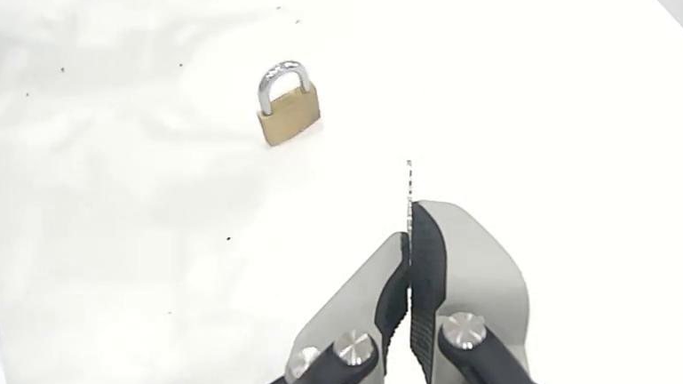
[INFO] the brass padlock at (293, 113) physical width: 4 centimeters
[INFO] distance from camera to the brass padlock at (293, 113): 30 centimeters
